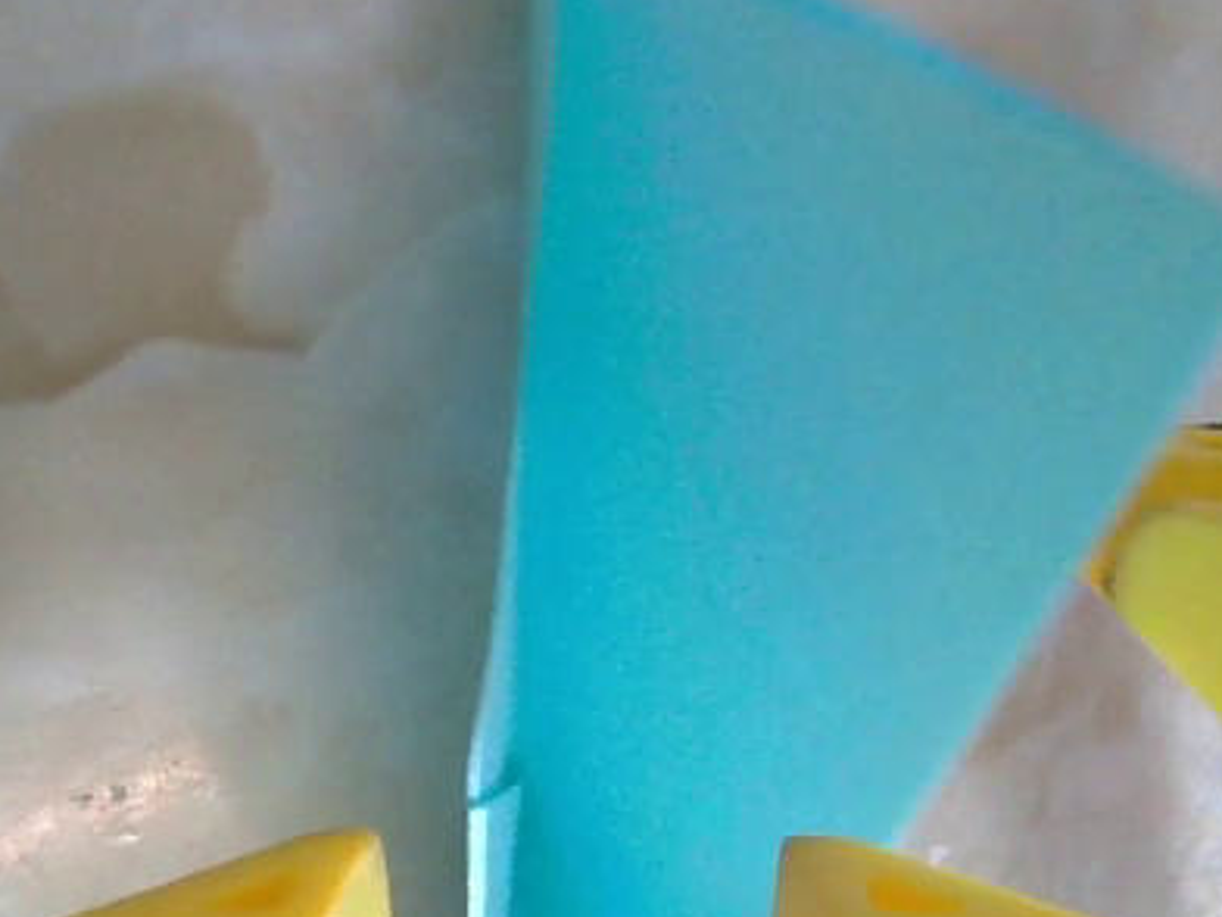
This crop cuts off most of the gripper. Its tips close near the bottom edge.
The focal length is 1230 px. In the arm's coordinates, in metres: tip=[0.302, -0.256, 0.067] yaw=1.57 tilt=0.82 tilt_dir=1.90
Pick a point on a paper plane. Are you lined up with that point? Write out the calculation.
Paper plane: at (812, 500)
Going straight down, the gripper lands at: (225, 692)
Error right in the picture ≈ 0.048 m
Error up in the picture ≈ 0.019 m
Picture right, in the arm's axes = (cos(yaw), sin(yaw)) = (cos(1.57), sin(1.57)) = (0.001, 1.000)
Picture up, in the arm's axes = (-sin(yaw), cos(yaw)) = (-1.000, 0.001)
Move = error right * picture right + error up * picture up = 0.048 * (0.001, 1.000) + 0.019 * (-1.000, 0.001) = (-0.019, 0.048) m
Target = tip + move = (0.302, -0.256) + (-0.019, 0.048) = (0.283, -0.208) m
Distance to move = sqrt((-0.019)^2 + 0.048^2) = 0.052 m
Lined up (within 0.02 m)? 0.052 >= 0.02, so no
